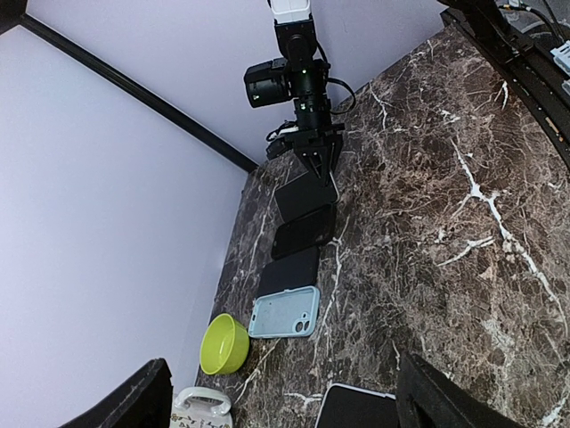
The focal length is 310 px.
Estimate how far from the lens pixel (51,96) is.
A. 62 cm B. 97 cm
A.
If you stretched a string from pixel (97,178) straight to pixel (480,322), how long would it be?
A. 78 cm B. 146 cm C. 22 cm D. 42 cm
A.
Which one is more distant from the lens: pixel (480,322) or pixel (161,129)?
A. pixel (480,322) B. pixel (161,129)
B.
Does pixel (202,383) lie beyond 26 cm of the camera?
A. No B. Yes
B.
